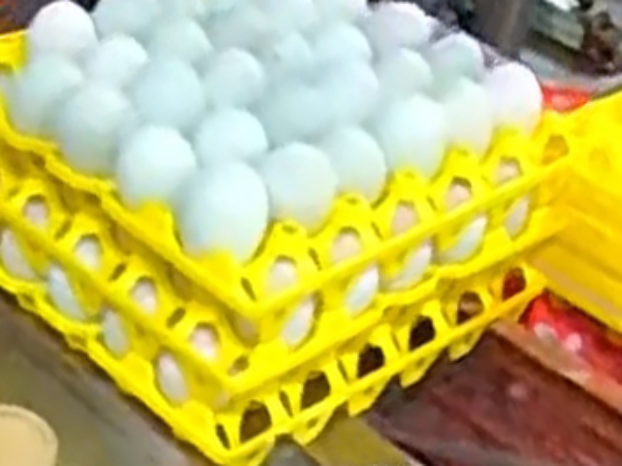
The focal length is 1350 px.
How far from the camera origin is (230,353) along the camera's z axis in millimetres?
685

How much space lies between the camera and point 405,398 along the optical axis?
0.913 metres

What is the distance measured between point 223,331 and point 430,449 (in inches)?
10.97

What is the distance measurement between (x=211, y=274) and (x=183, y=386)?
0.291 ft

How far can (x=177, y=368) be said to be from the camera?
702mm

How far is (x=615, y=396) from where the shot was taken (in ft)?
2.724

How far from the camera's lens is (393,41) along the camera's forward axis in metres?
0.880

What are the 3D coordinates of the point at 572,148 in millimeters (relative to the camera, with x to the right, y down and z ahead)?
(163, -53, 857)

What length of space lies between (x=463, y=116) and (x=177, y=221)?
8.39 inches

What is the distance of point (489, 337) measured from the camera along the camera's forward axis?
0.863 metres

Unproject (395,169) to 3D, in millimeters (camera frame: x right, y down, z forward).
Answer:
(46, -35, 747)

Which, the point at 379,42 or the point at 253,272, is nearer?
the point at 253,272

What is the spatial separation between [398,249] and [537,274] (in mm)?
204

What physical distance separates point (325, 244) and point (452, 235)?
0.100m

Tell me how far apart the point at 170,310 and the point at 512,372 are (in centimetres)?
28.4

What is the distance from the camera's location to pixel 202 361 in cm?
69.9

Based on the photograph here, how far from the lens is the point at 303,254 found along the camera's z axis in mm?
682

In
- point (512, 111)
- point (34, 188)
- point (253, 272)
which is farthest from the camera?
point (512, 111)

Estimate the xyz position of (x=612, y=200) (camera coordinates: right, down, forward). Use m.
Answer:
(0.188, -0.020, 0.857)

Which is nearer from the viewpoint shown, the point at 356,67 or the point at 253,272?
the point at 253,272

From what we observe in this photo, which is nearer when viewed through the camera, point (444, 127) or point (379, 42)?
point (444, 127)

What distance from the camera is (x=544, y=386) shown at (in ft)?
2.895

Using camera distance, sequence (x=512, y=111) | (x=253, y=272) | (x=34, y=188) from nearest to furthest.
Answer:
(x=253, y=272), (x=34, y=188), (x=512, y=111)
